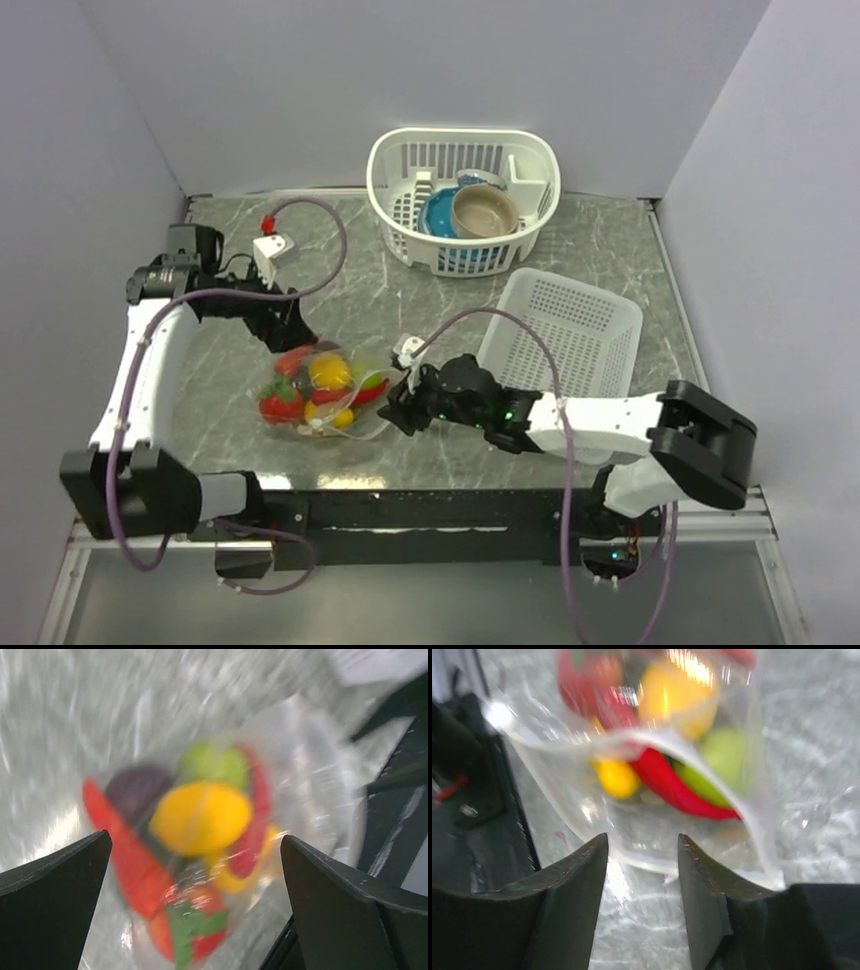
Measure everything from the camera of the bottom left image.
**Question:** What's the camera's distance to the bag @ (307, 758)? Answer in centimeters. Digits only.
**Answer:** 39.9

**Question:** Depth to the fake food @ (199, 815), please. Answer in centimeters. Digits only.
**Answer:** 25.9

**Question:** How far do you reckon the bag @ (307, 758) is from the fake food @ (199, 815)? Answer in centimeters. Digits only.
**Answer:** 20.9

